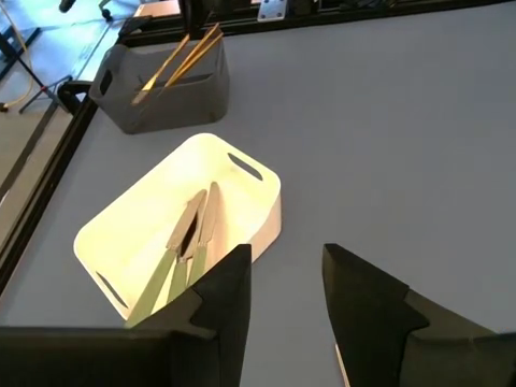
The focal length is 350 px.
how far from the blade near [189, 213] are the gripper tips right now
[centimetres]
Close to 32.0 centimetres.

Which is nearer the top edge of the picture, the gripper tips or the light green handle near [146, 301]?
The gripper tips are nearer the top of the picture than the light green handle near [146, 301].

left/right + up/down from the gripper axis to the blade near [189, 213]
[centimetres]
It's 8.8 centimetres to the left and 10.5 centimetres down.

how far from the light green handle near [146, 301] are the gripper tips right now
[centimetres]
Close to 23.4 centimetres.

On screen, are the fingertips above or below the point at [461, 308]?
In the picture, the fingertips are above the point at [461, 308].

